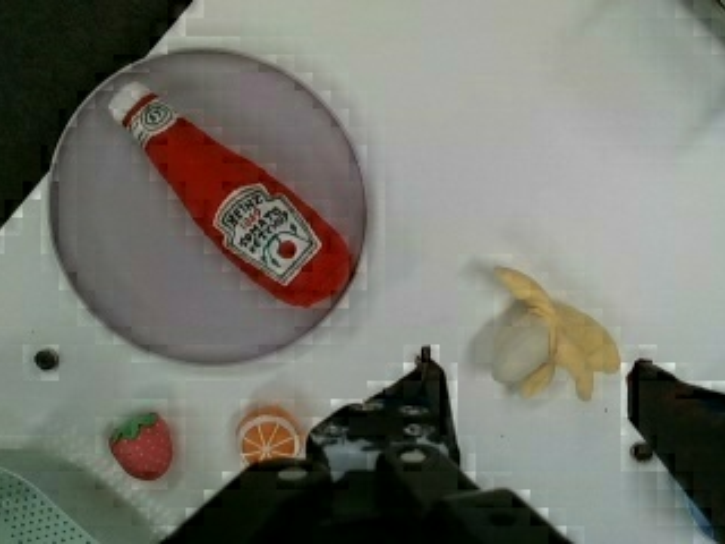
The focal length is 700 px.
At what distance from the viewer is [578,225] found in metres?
0.548

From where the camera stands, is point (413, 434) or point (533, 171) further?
point (533, 171)

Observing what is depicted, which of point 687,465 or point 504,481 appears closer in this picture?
point 687,465

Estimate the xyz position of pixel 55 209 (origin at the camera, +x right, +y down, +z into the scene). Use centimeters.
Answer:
(-23.0, -4.7, 54.2)

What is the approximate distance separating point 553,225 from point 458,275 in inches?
3.38

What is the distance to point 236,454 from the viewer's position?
567mm

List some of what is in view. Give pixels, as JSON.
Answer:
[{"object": "banana", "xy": [542, 336]}]

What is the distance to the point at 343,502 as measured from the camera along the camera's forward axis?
0.107 metres

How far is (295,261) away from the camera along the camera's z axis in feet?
1.669

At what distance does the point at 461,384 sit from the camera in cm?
55.5

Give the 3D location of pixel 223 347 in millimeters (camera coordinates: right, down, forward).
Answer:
(-108, 59, 554)

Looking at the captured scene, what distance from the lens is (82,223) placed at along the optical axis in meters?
0.550

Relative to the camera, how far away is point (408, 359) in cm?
55.7

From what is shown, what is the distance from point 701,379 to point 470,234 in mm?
218

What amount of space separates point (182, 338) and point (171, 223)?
90 millimetres

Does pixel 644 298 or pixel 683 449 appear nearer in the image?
pixel 683 449

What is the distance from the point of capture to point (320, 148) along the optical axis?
549mm

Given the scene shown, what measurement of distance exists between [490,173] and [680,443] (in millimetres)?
419
